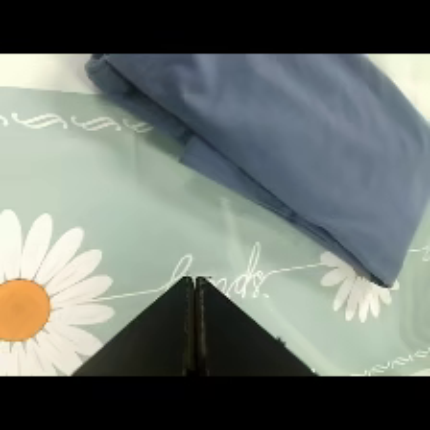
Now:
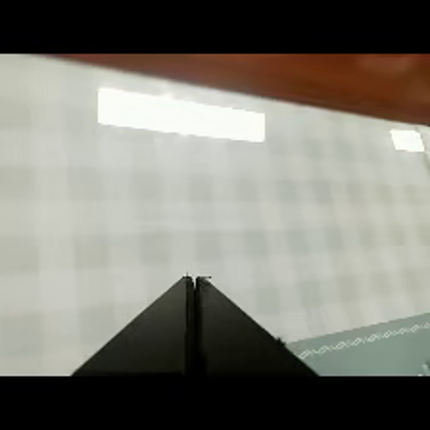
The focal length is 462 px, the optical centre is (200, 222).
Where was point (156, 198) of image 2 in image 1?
out of view
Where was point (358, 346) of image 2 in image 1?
out of view
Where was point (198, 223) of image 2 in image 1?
out of view
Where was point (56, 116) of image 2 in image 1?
out of view
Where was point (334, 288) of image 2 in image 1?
out of view
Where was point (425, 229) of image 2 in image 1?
out of view
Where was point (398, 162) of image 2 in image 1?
out of view
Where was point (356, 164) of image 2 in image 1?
out of view
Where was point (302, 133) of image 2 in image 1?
out of view
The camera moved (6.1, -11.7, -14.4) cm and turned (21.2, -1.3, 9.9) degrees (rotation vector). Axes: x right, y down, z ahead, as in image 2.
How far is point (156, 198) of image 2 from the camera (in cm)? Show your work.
In image 1: out of view, so can't triangulate
Estimated depth ≈ 57.0 cm
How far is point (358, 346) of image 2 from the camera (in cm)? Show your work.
In image 1: out of view, so can't triangulate
Estimated depth ≈ 65.3 cm
